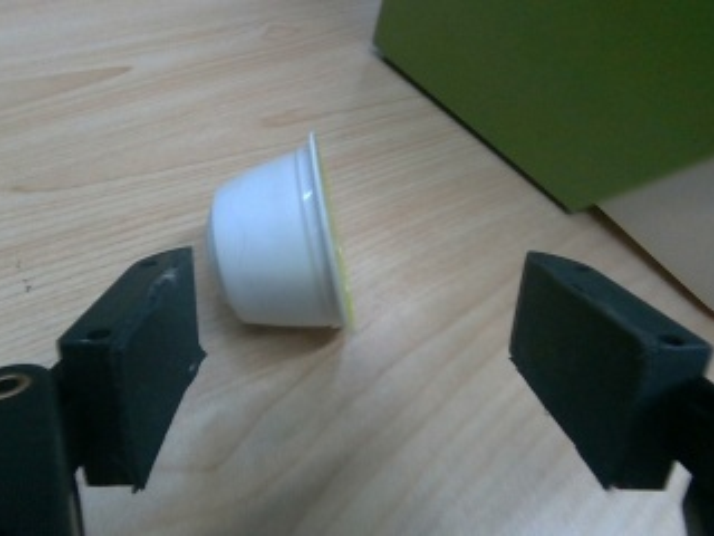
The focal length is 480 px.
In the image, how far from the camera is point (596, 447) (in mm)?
79

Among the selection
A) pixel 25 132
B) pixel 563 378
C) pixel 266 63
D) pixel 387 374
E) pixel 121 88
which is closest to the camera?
pixel 563 378

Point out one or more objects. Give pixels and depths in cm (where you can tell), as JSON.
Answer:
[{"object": "yellow lid", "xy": [342, 273]}, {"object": "green lid", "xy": [596, 90], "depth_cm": 15.9}]

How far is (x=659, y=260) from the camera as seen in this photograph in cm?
17.5

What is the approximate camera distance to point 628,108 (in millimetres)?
155

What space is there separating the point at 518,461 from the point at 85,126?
17.7 cm

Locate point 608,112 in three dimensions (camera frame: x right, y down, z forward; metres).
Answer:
(0.079, -0.049, 0.160)

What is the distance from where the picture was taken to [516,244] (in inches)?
6.81

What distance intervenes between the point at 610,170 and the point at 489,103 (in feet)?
0.162

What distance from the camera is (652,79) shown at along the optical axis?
0.147m

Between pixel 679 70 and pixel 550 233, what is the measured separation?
0.060 m

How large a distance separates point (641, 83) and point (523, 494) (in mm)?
121

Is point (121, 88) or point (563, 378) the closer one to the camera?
point (563, 378)

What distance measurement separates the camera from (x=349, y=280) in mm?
151

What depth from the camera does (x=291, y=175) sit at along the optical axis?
0.357 feet

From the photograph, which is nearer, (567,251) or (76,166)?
(76,166)

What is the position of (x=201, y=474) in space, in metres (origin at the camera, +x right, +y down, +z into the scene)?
(-0.037, 0.049, 0.111)

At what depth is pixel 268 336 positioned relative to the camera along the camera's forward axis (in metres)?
0.135
